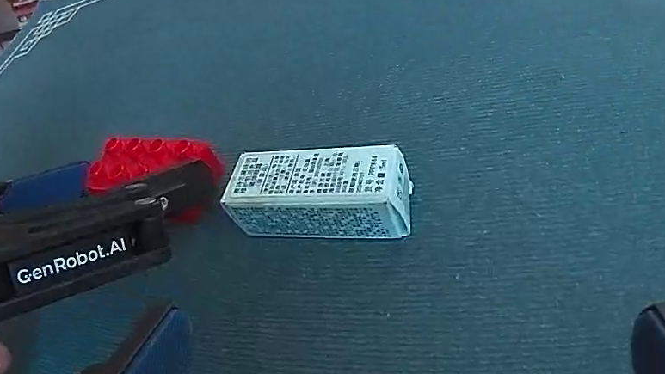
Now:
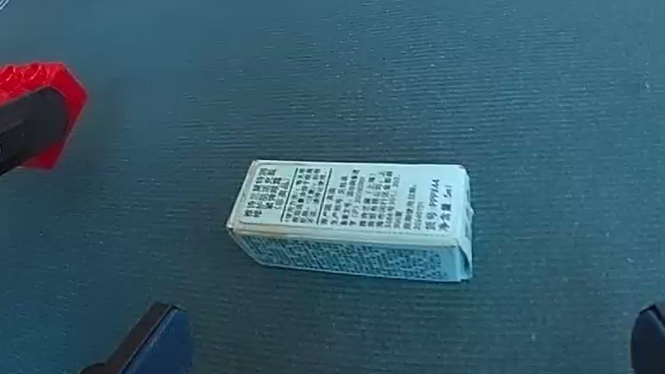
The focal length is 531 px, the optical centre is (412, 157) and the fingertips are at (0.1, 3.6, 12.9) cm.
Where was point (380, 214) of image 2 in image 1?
[332, 183]
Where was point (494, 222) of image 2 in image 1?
[427, 191]
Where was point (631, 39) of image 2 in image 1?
[567, 40]
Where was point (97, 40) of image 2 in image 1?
[117, 76]
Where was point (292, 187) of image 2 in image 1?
[269, 170]
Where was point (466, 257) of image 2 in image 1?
[401, 216]
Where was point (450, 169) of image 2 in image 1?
[386, 148]
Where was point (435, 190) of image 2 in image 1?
[373, 163]
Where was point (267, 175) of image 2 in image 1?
[251, 163]
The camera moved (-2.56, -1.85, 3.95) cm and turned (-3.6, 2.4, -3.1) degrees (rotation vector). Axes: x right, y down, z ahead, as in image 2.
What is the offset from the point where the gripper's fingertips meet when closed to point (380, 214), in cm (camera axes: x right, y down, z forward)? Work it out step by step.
Match in image 1: (332, 183)
Lens distortion: small
Without the rotation = (332, 183) rotated by (3.6, -2.4, 3.1) degrees = (309, 145)
Disparity in x = 309 - 380 = -71 px
Pixels from centre = 309 - 412 = -103 px
Depth = (focal length * move right - pixels from centre * move ahead) / disparity = (531 * (-2.56) - (-103) * 3.95) / (-71) = (-1359.36 - (-406.85)) / (-71) = -952.51 / (-71) = 13.4 cm
Right of the camera = (x - centre x) * depth / focal length = (380 - 412) * 13.4 / 531 = -0.8 cm
Down from the camera = (y - centre y) * depth / focal length = (214 - 157) * 13.4 / 531 = 1.4 cm
Offset = (right, down, depth) - fingertips = (-0.8, 1.4, 13.4) - (0.1, 3.6, 12.9) = (-0.9, -2.2, 0.5) cm
Would the fingertips close on that exact spot? no
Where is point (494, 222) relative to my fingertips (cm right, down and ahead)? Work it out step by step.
Match in image 1: (427, 191)
Lens distortion: small
Without the rotation = (427, 191) rotated by (3.6, -2.4, 3.1) degrees = (404, 158)
Disparity in x = 404 - 494 = -90 px
Pixels from centre = 404 - 412 = -8 px
Depth = (focal length * move right - pixels from centre * move ahead) / disparity = (531 * (-2.56) - (-8) * 3.95) / (-90) = (-1359.36 - (-31.6)) / (-90) = -1327.76 / (-90) = 14.8 cm
Right of the camera = (x - centre x) * depth / focal length = (494 - 412) * 14.8 / 531 = 2.3 cm
Down from the camera = (y - centre y) * depth / focal length = (222 - 157) * 14.8 / 531 = 1.8 cm
Offset = (right, down, depth) - fingertips = (2.3, 1.8, 14.8) - (0.1, 3.6, 12.9) = (2.2, -1.8, 1.9) cm
Would the fingertips close on that exact spot? no
